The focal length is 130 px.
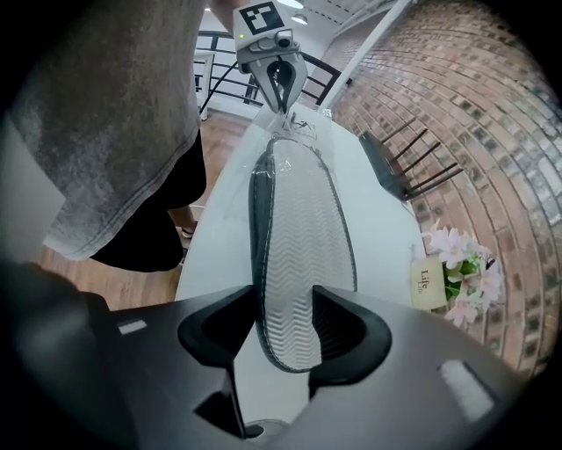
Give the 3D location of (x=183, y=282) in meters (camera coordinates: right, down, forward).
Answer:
(-0.086, 0.056, 0.094)

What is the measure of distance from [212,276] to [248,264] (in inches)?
1.34

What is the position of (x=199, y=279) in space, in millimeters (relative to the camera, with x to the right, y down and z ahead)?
(-73, 54, 101)

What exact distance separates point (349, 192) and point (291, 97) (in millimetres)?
197

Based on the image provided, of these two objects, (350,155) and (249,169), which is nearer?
(249,169)

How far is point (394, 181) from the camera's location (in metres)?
0.297

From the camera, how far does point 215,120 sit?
1304 millimetres

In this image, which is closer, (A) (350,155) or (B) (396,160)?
(A) (350,155)

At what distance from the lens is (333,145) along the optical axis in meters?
0.299

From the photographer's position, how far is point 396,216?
0.291 metres

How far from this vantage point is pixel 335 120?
1155mm

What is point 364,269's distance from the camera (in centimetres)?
17.7

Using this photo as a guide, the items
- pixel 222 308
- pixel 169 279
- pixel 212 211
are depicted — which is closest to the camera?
pixel 222 308

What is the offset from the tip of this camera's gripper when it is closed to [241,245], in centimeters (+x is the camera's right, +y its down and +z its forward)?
(-3.2, -2.6, 2.1)

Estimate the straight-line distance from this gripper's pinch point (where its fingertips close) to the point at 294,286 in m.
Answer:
0.019

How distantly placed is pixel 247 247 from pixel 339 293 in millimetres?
91

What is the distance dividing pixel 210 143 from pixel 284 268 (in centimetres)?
149.6

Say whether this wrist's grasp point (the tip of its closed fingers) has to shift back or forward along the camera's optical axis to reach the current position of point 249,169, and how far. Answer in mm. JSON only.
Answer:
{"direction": "forward", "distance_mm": 61}

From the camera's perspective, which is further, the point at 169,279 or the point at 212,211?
the point at 169,279

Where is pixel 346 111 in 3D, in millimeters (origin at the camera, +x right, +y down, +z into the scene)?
(614, -1019, 986)

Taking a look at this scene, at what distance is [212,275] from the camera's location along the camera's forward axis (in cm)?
10.6

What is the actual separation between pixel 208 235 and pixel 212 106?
2105 millimetres

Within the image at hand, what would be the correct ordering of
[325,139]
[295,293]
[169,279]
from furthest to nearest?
1. [169,279]
2. [325,139]
3. [295,293]

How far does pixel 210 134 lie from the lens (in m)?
1.197

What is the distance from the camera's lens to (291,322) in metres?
0.097

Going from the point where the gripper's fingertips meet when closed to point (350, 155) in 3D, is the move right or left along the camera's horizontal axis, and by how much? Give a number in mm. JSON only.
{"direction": "right", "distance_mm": 194}

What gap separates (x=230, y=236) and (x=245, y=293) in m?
0.064
